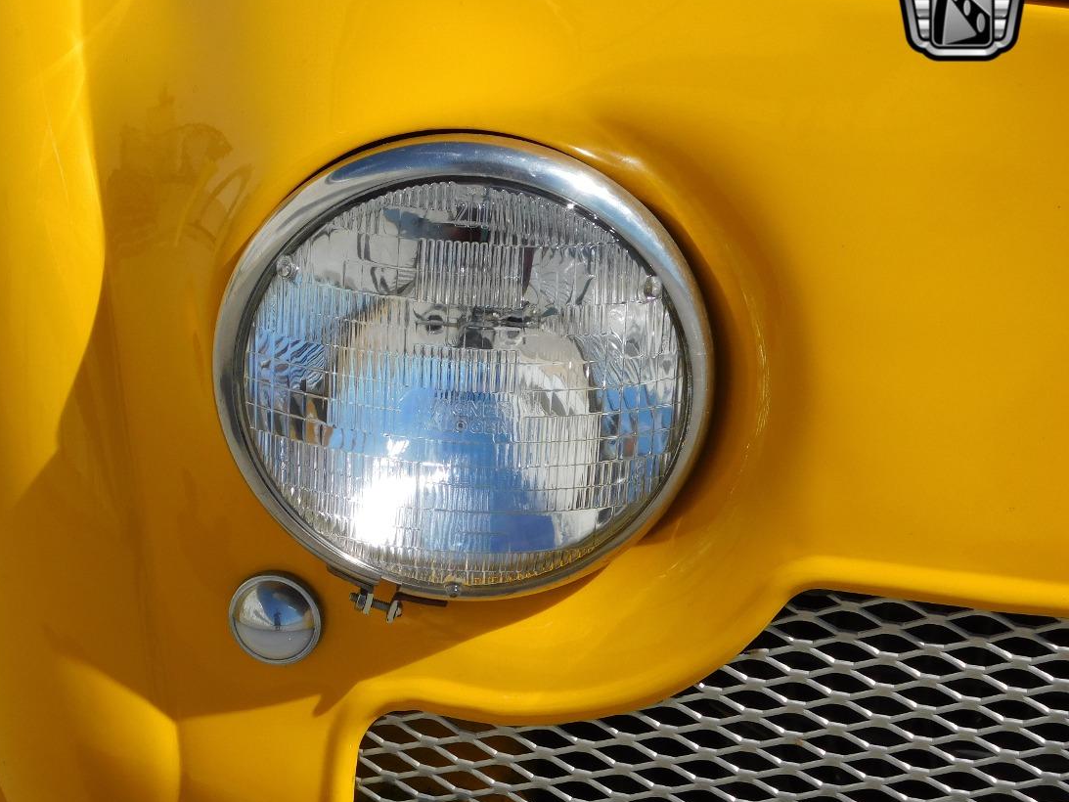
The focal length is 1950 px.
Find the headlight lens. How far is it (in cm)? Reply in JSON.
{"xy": [464, 366], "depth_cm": 76.1}
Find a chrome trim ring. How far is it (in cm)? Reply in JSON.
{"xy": [457, 168], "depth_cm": 74.5}
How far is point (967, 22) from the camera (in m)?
0.761
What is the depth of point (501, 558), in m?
0.785
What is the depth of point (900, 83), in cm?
76.1
